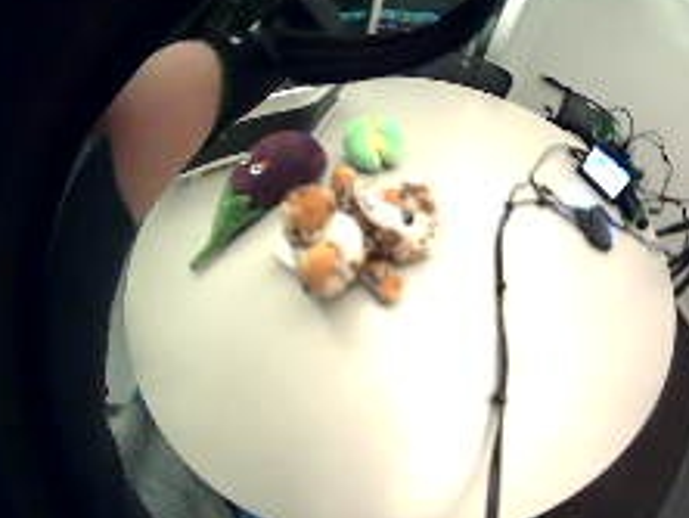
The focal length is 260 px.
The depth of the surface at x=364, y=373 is 20.4 cm.
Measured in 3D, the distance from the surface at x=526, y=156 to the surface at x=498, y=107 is 28.8 cm.
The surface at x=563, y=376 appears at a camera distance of 16.7 cm.
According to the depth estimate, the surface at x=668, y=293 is 18.5 cm from the camera.
